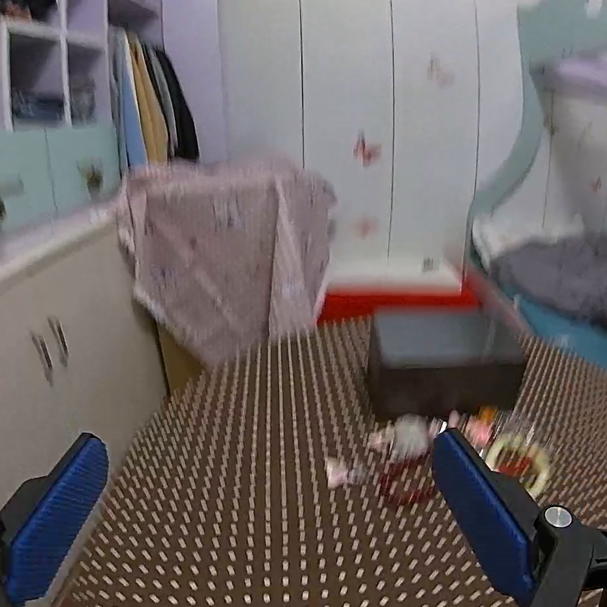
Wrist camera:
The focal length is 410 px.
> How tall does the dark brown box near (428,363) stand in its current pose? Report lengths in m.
Approx. 0.067 meters.
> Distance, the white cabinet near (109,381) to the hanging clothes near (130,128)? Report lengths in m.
Approx. 0.807 meters.
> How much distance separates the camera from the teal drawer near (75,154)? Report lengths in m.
Approx. 0.964 meters.
